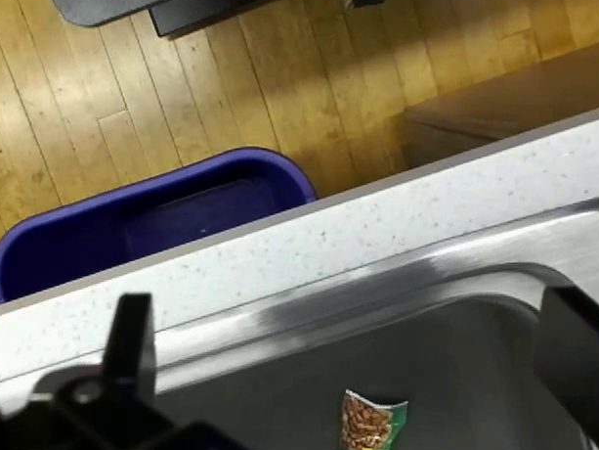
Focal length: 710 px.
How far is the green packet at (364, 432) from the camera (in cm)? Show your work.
Physical size ≈ 4.2 cm
Edges: (341, 428), (394, 438)
Apparent size = √((394 - 341)² + (438 - 428)²) = 54 px
Depth = focal length · physical size / apparent size = 710 · 4.2 / 54 = 55.2 cm
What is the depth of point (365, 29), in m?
1.243
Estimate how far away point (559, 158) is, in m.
0.409
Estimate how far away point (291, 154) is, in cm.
129.0
